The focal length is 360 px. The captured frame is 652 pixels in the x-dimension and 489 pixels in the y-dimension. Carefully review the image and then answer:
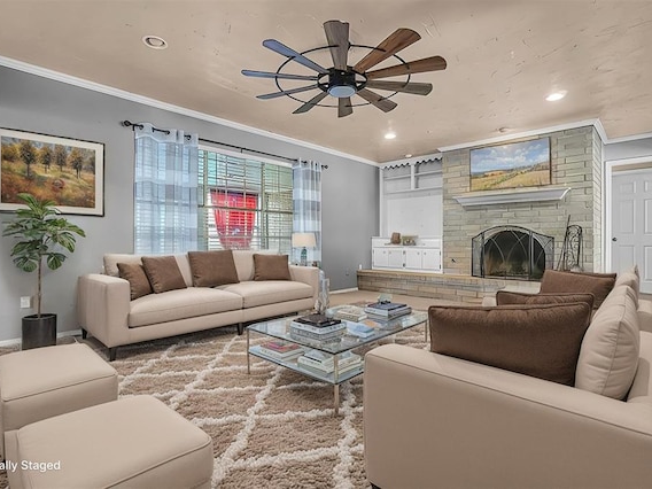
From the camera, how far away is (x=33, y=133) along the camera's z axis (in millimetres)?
3233

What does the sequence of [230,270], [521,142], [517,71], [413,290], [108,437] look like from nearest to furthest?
1. [108,437]
2. [517,71]
3. [230,270]
4. [521,142]
5. [413,290]

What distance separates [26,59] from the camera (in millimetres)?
3058

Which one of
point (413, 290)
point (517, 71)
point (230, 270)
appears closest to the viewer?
point (517, 71)

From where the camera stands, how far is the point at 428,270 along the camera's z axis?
625 cm

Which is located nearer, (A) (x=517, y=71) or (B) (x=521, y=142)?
(A) (x=517, y=71)

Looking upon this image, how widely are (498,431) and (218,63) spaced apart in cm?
327

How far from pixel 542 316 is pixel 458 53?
2.58 m

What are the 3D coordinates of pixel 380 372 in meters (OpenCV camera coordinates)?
(0.19, 0.45, 1.28)

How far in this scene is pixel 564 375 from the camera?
110 cm

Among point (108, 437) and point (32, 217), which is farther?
point (32, 217)

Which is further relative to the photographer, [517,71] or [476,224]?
[476,224]

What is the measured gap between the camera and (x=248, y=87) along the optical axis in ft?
11.8

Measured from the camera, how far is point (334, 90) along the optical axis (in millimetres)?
2592

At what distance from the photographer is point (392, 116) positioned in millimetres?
4488

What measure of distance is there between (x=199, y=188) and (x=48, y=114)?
1.64 m

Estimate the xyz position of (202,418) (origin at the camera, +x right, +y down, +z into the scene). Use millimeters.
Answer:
(-652, 919, 1918)

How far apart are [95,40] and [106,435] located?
2931mm

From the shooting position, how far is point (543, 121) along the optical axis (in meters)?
4.66

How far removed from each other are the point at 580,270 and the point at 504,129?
2.09m

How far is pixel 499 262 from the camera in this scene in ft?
18.2

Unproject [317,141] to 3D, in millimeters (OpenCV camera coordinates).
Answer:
(-135, -1607, 5686)

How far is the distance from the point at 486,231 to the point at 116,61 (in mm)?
5157
